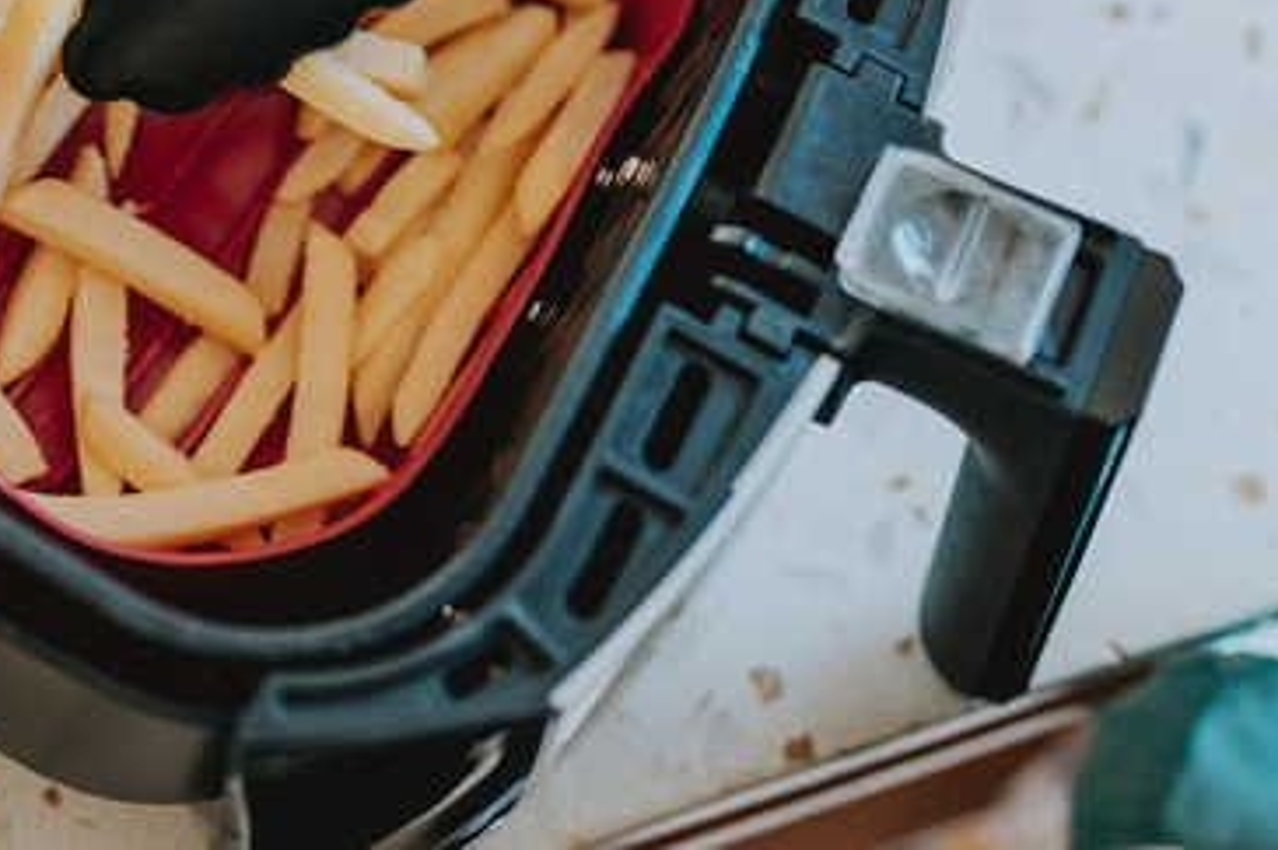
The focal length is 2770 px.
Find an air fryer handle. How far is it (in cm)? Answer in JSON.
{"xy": [1027, 449], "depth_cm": 44.3}
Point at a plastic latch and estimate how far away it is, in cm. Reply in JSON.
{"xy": [957, 253], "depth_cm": 43.9}
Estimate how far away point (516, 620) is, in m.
0.41
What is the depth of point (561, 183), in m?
0.52
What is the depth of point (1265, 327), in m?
0.60
